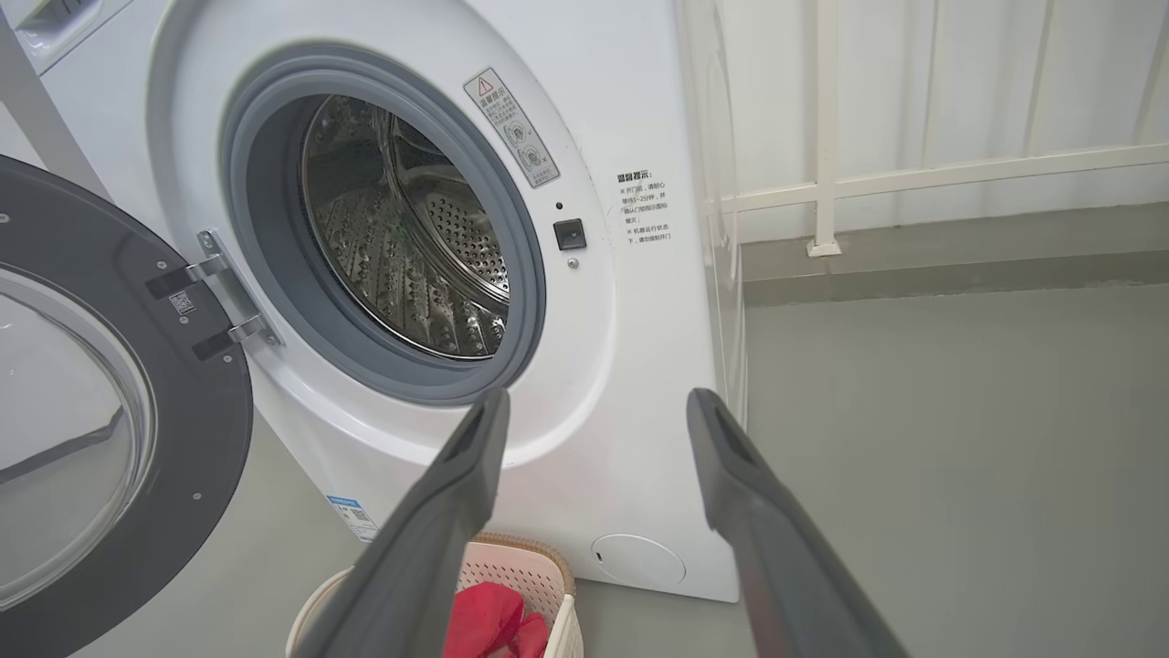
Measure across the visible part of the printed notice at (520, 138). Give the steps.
Real size ≈ 8.0 cm
Edges: (477, 76), (550, 181)
Apparent size = √((550 - 477)² + (181 - 76)²) = 128 px
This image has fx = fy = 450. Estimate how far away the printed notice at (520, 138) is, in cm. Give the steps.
Distance from the camera = focal length · real size / apparent size = 450 · 8.0 / 128 = 28.1 cm
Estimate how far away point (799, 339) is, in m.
0.893
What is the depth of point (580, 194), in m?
0.301
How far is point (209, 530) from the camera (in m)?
0.444
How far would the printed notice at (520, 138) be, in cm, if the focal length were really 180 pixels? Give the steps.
Distance from the camera = focal length · real size / apparent size = 180 · 8.0 / 128 = 11.2 cm
